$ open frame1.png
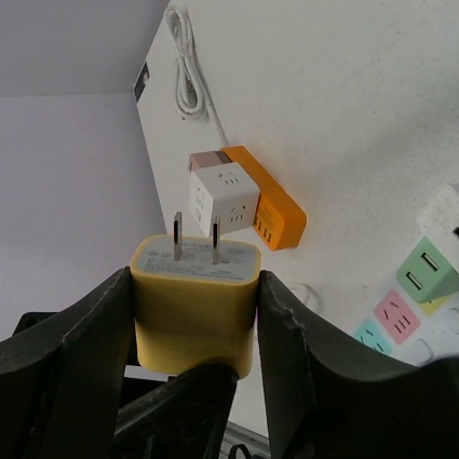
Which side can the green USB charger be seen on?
right
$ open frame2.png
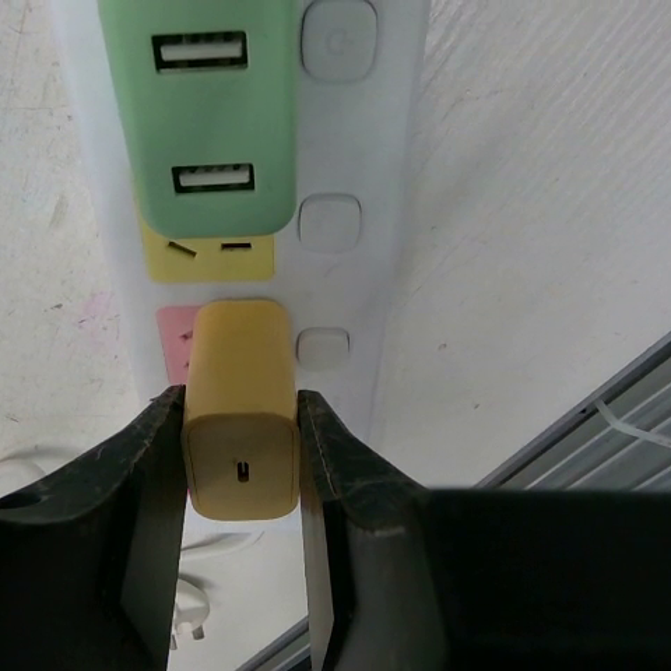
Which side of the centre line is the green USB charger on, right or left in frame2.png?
left
